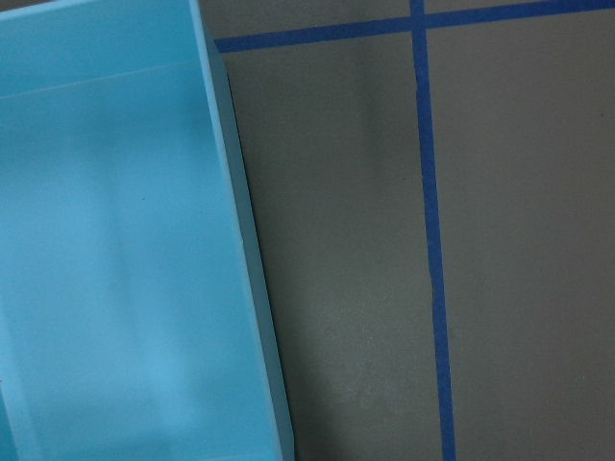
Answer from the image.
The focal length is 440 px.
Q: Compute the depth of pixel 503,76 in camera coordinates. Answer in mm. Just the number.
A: 317
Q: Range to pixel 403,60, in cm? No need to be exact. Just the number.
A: 32
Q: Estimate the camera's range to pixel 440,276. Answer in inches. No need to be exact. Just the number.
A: 13
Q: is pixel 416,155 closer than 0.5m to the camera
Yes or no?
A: yes
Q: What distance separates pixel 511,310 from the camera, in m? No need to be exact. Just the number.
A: 0.34
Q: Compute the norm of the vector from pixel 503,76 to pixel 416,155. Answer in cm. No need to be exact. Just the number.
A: 8
